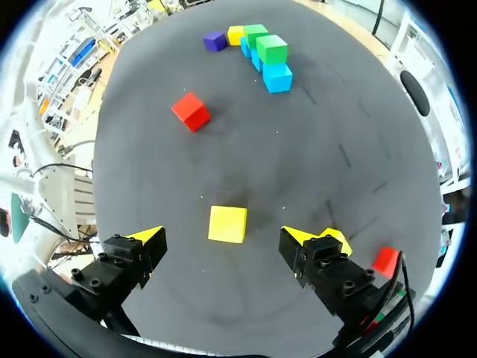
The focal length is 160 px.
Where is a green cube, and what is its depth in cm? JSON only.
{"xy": [272, 48], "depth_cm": 12.9}
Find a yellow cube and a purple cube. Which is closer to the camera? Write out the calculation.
Yellow cube: at (227, 225), depth ≈ 12.6 cm
Purple cube: at (214, 40), depth ≈ 19.3 cm
Compare the depths: 12.6 < 19.3
Answer: yellow cube
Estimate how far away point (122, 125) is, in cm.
22.1
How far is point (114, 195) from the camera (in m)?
0.19
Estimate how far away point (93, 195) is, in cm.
20.6
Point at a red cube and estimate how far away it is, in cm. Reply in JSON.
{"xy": [189, 108], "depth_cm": 16.0}
